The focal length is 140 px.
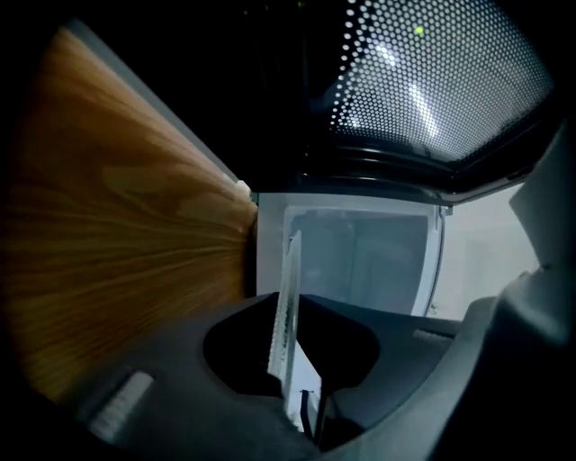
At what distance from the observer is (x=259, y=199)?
13.5cm

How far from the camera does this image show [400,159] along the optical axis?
78 mm

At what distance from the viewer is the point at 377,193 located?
0.112 meters

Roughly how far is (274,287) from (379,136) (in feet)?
0.514

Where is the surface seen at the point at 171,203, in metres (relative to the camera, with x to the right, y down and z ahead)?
(-0.064, -0.014, 0.060)

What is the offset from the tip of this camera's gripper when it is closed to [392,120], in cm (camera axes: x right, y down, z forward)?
(5.0, -11.4, -5.8)

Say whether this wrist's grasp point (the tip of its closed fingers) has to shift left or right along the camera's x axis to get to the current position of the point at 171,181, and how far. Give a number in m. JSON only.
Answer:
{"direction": "left", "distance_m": 0.072}

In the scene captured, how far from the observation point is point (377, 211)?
0.140 m

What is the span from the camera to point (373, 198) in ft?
0.417

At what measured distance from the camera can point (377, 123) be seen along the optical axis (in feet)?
0.190

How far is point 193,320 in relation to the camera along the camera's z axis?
5.6cm

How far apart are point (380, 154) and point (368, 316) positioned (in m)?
0.103

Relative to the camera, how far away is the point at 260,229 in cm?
13.4

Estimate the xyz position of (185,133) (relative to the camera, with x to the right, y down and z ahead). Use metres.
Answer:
(-0.056, -0.052, 0.054)

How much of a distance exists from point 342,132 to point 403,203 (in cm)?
12.5

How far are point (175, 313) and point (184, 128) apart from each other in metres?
0.105

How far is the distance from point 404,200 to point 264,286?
18.4cm

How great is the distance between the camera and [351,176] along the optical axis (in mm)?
91

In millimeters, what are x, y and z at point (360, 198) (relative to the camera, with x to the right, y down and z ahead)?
(74, -32, 129)

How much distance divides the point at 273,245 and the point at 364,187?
0.328ft
